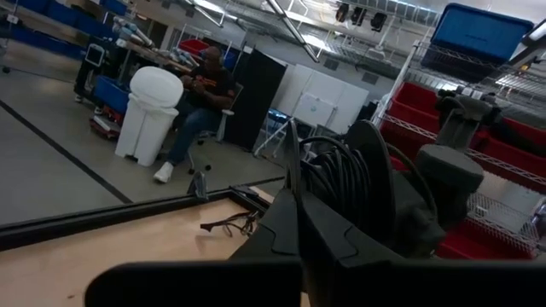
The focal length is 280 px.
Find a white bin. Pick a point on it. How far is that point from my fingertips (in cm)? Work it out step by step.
Where the fingertips would meet: pixel (300, 204), depth ≈ 11.0 cm
White bin: pixel (156, 85), depth ≈ 244.5 cm
Forward = object depth - fingertip depth = 244.5 - 11.0 = 233.5 cm
Right of the fingertips ≈ -106.1 cm
Down from the fingertips ≈ -64.3 cm
Straight-line distance = √(forward² + right² + down²) = √(233.5² + (-106.1)² + (-64.3)²) = 264.4 cm
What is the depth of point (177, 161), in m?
2.71
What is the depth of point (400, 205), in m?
0.22
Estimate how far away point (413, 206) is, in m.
0.22
